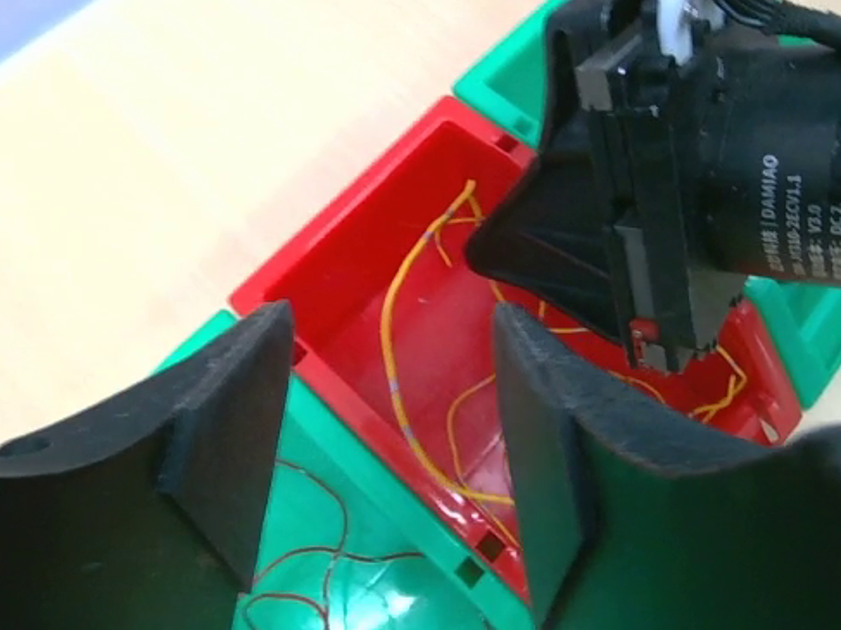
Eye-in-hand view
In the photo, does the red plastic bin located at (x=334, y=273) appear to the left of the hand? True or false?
true
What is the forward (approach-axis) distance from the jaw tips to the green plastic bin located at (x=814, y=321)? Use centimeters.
5.5 centimeters
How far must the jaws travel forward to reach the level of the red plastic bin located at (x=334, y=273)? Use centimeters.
8.1 centimeters
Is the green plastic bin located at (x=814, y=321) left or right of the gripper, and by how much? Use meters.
0.157 meters to the right
